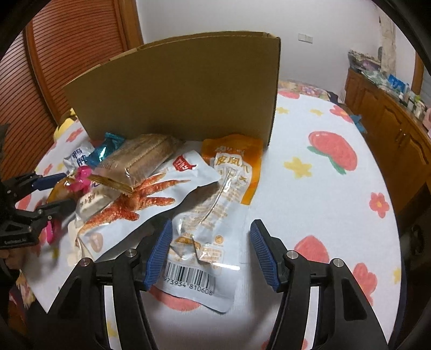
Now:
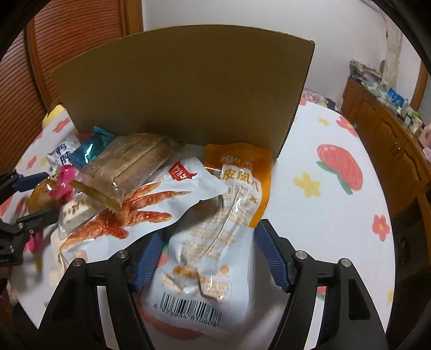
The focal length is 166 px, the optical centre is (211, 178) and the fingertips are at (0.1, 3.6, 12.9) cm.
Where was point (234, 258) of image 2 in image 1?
[228, 230]
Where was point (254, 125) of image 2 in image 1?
[242, 117]
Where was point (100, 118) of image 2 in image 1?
[110, 124]
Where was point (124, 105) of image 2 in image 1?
[131, 111]
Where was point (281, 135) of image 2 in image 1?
[267, 124]
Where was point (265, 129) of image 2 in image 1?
[252, 120]
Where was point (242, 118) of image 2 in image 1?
[230, 113]
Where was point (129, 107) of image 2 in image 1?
[136, 113]
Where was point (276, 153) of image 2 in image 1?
[265, 141]
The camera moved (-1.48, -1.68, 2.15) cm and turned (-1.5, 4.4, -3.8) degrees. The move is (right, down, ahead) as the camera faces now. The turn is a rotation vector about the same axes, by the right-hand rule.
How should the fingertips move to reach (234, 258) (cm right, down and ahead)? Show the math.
Same point in image 1: (228, 230)
Lens distortion: too large to triangulate
Estimated depth ≈ 10.5 cm
Right of the camera ≈ 1.6 cm
Down from the camera ≈ 5.6 cm
Offset = (right, down, depth) - fingertips = (1.6, 5.6, 10.5) - (0.1, 3.6, 12.9) = (1.5, 2.0, -2.4) cm
Between the fingers? maybe
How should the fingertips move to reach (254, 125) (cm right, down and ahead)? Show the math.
Same point in image 1: (242, 117)
Lens distortion: small
Without the rotation = (242, 117) rotated by (1.5, -4.4, 3.8) degrees = (233, 115)
Shift in x = 233 - 254 = -21 px
Pixels from centre = 233 - 211 = 22 px
Depth = (focal length · move right - pixels from centre · move ahead) / shift = (166 · (-1.48) - 22 · 2.15) / (-21) = (-245.68 - 47.3) / (-21) = -292.98 / (-21) = 14.0 cm
Right of the camera ≈ 3.9 cm
Down from the camera ≈ -4.8 cm
Offset = (right, down, depth) - fingertips = (3.9, -4.8, 14.0) - (0.1, 3.6, 12.9) = (3.8, -8.4, 1.1) cm
Between the fingers? no
